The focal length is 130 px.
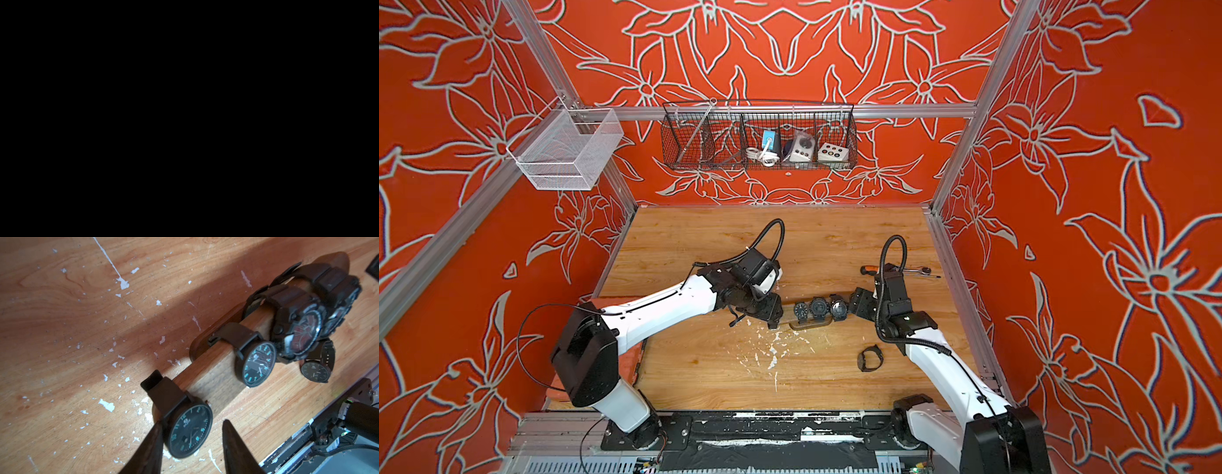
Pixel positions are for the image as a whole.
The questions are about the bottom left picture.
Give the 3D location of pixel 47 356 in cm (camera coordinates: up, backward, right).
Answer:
(-0.5, -14.3, -15.5)

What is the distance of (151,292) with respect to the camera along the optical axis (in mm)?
167

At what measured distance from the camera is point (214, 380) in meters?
0.106

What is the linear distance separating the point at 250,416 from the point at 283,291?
0.637 feet

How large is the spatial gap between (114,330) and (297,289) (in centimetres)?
19.3

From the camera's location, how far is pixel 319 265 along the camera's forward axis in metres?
0.129

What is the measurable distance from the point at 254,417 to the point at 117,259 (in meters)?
0.298

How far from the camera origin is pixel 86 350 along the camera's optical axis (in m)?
0.152

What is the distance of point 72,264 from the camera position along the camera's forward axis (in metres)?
0.142

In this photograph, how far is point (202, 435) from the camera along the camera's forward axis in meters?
0.099

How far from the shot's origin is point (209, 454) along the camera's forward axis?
0.214 m

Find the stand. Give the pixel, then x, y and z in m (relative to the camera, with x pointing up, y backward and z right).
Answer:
(217, 380), at (-0.022, -0.108, 0.021)

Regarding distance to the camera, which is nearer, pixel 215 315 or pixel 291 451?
pixel 215 315

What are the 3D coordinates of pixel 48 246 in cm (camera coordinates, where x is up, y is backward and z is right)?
(10.0, -13.5, -14.6)

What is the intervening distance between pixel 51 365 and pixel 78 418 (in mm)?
63

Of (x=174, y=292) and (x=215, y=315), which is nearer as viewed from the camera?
(x=174, y=292)

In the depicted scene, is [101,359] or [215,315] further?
[215,315]

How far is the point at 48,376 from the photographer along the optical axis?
0.145 metres
